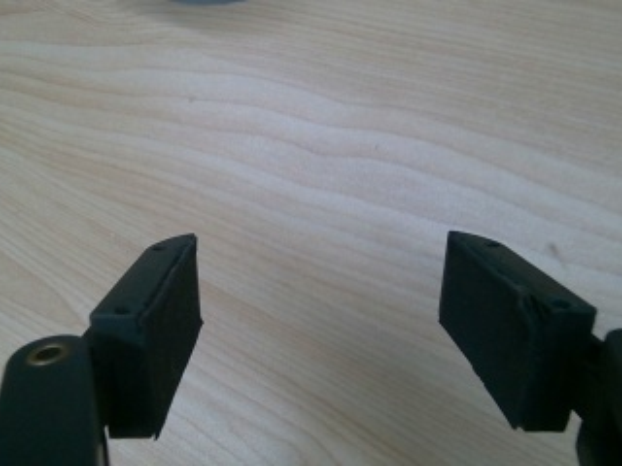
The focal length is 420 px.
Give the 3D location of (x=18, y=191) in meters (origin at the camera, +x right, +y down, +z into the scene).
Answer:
(-0.141, -0.020, 0.194)

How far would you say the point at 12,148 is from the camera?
203 millimetres

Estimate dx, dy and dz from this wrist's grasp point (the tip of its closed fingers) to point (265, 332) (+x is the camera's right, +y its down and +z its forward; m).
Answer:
(-0.020, 0.031, 0.046)

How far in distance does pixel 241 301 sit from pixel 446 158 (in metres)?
0.100

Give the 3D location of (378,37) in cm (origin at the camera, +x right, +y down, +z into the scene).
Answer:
(3.1, -9.1, 19.8)

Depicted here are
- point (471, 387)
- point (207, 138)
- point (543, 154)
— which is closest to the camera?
point (471, 387)

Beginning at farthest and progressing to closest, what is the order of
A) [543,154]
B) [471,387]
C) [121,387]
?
[543,154]
[471,387]
[121,387]

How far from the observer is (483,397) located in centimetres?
14.4

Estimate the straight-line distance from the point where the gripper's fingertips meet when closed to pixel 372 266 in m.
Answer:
0.054

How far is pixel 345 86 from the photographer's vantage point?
19.1 centimetres

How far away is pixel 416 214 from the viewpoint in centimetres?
16.8

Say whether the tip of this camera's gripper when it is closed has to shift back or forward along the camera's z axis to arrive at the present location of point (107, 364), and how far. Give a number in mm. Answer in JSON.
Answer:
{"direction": "back", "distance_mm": 47}

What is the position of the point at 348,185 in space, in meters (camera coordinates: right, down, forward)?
(0.015, -0.020, 0.175)

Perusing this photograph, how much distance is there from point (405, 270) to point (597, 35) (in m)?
0.132

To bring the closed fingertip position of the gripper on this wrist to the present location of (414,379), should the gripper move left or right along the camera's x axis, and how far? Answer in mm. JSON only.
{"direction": "right", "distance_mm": 33}

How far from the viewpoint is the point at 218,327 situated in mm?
162

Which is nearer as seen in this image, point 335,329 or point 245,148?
point 335,329

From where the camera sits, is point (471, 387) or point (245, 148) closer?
point (471, 387)

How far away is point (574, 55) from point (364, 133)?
0.307 feet

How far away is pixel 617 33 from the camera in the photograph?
18.4cm

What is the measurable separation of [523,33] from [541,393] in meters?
0.172

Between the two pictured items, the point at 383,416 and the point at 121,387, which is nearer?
the point at 121,387

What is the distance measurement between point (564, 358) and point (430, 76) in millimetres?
147

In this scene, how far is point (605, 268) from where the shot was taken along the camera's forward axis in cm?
15.3

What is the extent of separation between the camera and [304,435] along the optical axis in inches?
5.74

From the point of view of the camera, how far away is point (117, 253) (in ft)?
0.580

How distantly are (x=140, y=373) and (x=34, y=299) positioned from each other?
0.142 meters
